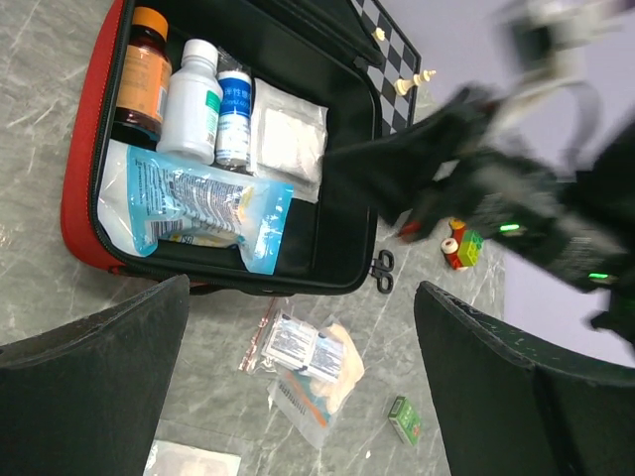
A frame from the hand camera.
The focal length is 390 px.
[INFO] the white bottle located at <194, 96> measured width: 4.0 cm
[INFO] point-to-point distance the white bottle located at <194, 96>–the brown bottle located at <146, 73>: 3.9 cm
[INFO] deeper of the brown bottle located at <146, 73> and the small green box located at <404, 418>: The small green box
[INFO] estimated depth of the white bottle located at <194, 96>: 30.8 cm
